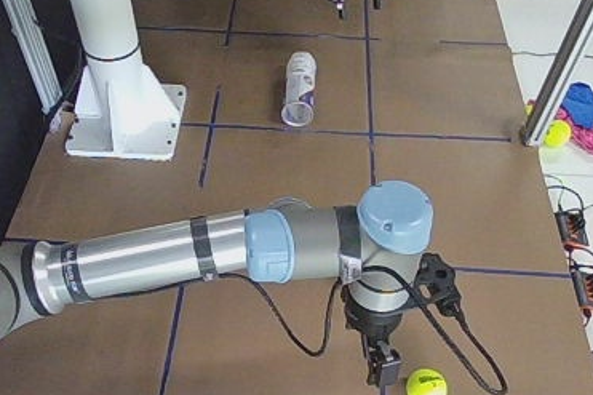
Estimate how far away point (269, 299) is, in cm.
118.2
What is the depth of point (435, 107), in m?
1.52
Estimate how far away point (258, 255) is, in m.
0.60
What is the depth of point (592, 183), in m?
1.51
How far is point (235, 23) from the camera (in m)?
1.73
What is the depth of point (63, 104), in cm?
143.0
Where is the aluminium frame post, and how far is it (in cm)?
(581, 42), 120.0 cm
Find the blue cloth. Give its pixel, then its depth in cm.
(582, 104), 164.8 cm
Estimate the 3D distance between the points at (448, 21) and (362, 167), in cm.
67.8
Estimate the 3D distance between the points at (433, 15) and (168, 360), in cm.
133.9
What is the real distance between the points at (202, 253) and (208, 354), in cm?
42.9
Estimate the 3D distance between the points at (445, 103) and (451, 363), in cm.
75.4
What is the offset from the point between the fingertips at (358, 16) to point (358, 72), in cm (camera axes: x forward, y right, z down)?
23.5, 3.7, 5.0
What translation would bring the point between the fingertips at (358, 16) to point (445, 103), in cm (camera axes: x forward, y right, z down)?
15.5, 24.8, 15.6
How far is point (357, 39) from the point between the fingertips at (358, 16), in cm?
33.4
